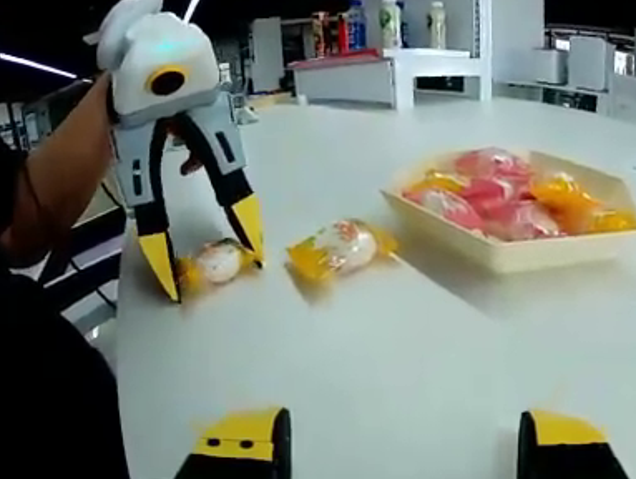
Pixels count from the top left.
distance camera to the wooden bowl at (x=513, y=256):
6.7 in
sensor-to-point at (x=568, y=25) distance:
135.7 in
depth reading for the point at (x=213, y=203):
15.6 in
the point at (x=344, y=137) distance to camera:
24.1 in
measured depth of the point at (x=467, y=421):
4.6 in
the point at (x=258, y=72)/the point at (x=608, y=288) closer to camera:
the point at (x=608, y=288)
